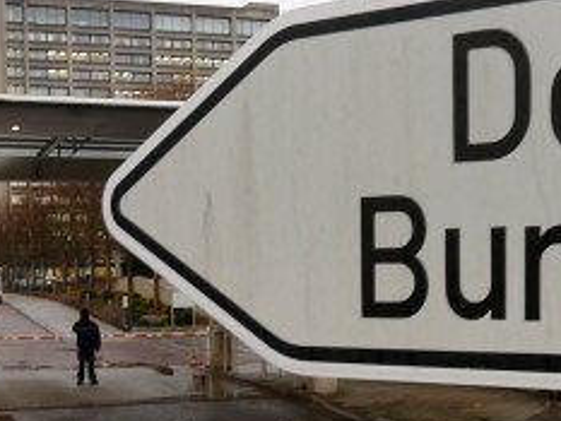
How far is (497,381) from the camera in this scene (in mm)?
1403

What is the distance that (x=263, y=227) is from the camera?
1.60 m

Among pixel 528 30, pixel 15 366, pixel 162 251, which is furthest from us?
pixel 15 366

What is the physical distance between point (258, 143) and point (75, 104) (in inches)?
616

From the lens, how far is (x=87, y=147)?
843 inches

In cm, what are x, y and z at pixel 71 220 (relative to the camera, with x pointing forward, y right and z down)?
(5768, -1156, 64)

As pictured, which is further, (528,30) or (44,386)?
(44,386)

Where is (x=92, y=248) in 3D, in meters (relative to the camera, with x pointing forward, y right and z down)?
(55.36, -9.99, 2.18)

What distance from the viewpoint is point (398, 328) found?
4.79 feet

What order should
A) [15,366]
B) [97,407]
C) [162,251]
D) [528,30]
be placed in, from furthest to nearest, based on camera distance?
[15,366]
[97,407]
[162,251]
[528,30]

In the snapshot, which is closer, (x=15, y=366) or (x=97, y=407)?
(x=97, y=407)

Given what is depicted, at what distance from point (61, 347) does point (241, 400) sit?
14085 mm

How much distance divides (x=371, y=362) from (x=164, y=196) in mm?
469

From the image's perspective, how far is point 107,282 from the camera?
61.2 m

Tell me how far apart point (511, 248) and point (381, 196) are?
0.23m

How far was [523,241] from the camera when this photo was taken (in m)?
1.33

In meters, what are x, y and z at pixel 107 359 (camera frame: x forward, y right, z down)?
(29.84, -5.01, 4.45)

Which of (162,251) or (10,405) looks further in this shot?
(10,405)

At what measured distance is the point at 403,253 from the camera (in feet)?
4.78

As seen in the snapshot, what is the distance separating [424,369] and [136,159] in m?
0.65

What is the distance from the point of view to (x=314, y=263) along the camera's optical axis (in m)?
1.54

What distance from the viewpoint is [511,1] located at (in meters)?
1.36

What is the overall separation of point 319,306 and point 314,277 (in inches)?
1.8
